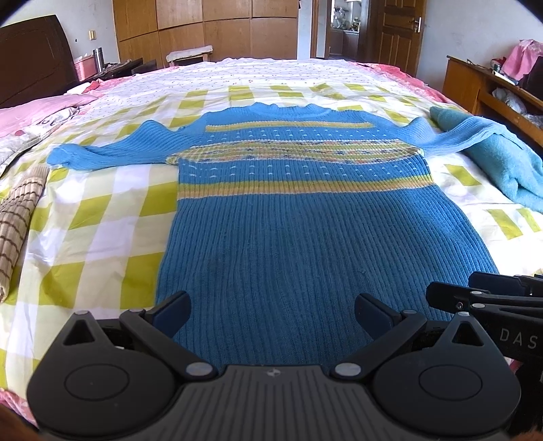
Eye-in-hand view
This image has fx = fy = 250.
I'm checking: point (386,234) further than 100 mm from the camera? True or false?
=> true
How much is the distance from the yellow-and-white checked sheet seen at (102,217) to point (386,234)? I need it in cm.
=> approx 31.6 cm
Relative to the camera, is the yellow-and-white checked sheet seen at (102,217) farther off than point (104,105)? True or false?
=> false
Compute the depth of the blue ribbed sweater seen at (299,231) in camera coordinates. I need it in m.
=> It's 0.228 m away.
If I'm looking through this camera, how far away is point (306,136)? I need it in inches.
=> I'd say 14.0 in.
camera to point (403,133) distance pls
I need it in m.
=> Its depth is about 0.351 m.
